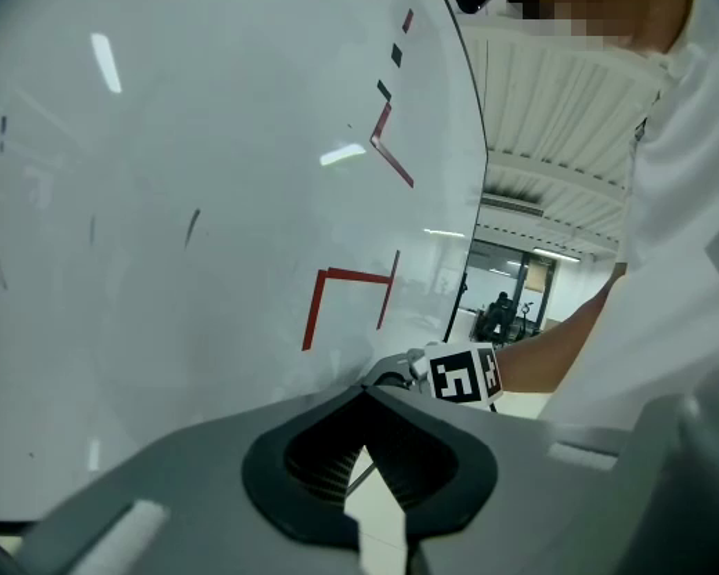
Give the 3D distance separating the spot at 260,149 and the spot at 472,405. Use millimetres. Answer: Around 279 mm
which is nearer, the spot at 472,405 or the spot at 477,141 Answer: The spot at 472,405
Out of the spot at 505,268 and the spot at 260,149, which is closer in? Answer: The spot at 260,149
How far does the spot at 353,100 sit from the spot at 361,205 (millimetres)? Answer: Around 103 mm
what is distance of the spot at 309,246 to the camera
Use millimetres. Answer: Around 170 mm
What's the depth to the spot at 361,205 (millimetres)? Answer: Around 207 mm
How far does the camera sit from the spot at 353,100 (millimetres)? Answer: Around 154 mm
